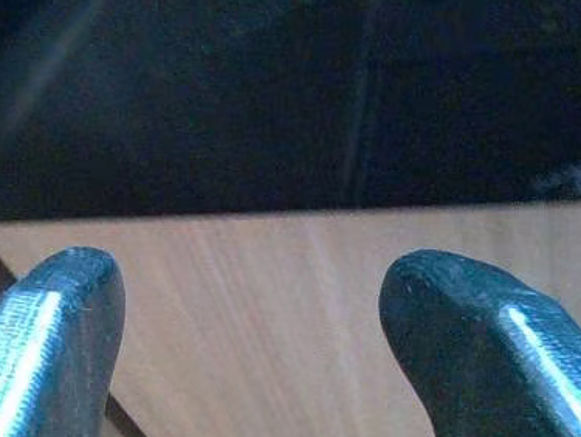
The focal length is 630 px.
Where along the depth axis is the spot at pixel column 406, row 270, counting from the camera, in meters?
The depth is 0.097 m.
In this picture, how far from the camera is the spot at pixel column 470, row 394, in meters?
Looks like 0.077 m.
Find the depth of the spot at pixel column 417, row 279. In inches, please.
Approximately 3.7 in.
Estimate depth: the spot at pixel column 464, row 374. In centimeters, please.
Around 7.9 cm.
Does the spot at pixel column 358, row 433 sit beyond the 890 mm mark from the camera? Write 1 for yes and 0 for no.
0
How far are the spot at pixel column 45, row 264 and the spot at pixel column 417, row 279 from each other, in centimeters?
5.3 cm or so.
